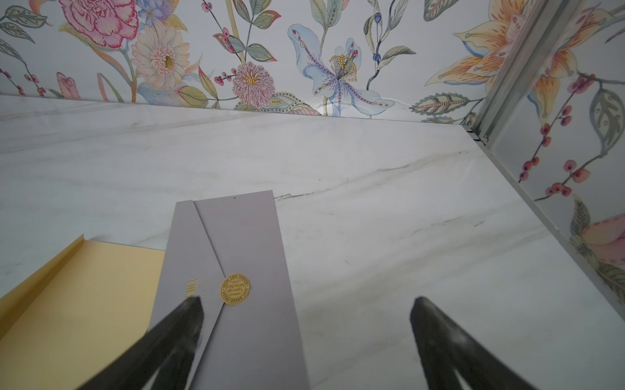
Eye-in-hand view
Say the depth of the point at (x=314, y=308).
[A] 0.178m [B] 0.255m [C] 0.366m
A
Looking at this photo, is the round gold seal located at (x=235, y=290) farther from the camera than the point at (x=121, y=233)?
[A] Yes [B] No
B
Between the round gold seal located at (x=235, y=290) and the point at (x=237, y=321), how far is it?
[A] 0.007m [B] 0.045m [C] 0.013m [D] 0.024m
D
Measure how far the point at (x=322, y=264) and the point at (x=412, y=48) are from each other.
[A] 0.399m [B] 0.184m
A
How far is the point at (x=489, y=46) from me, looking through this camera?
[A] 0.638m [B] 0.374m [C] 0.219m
B
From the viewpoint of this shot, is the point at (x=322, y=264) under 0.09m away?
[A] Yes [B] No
B
